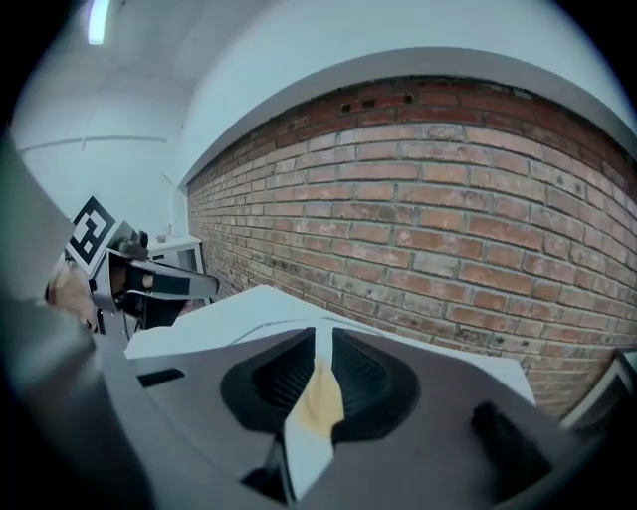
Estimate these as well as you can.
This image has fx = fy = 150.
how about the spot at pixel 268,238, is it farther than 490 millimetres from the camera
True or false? true
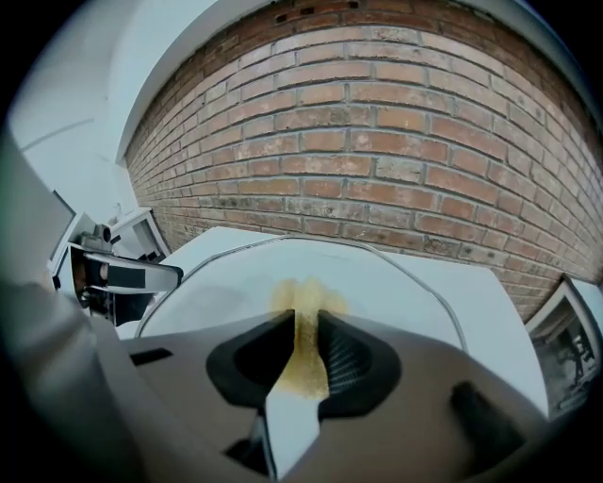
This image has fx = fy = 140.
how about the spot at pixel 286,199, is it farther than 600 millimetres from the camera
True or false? false
